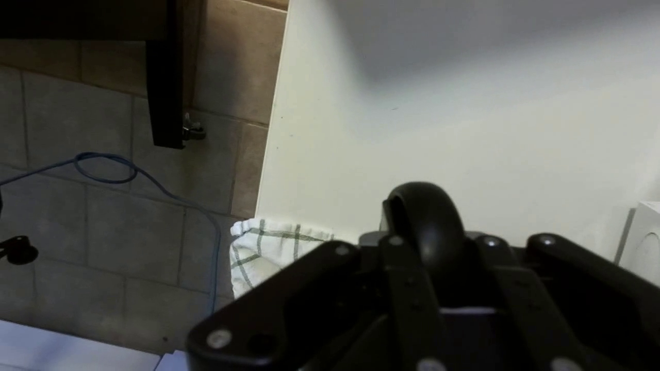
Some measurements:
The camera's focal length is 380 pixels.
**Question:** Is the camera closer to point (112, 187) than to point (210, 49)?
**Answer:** no

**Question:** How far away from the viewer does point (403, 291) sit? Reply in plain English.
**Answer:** Approximately 9.4 cm.

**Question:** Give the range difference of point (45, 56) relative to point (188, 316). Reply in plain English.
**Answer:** Just about -32.6 cm.

